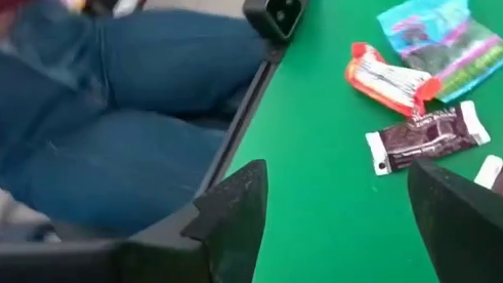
Question: To crop the blue packet at [444, 32] out of the photo while keeping the dark bar, which edge should you trim from: bottom or top?
[A] top [B] bottom
Answer: A

Question: Which way, left or right, should you tell someone standing in front of the camera and facing it to turn so the dark bar is straight ahead?
[A] right [B] left
Answer: B

Question: If a printed copy of the photo were rotated by 180 degrees once, where would the dark bar be, right or left?
[A] left [B] right
Answer: A

Question: Viewed upside down, would the orange packet at [387, 83] look lower in the photo than the dark bar?
[A] yes [B] no
Answer: A

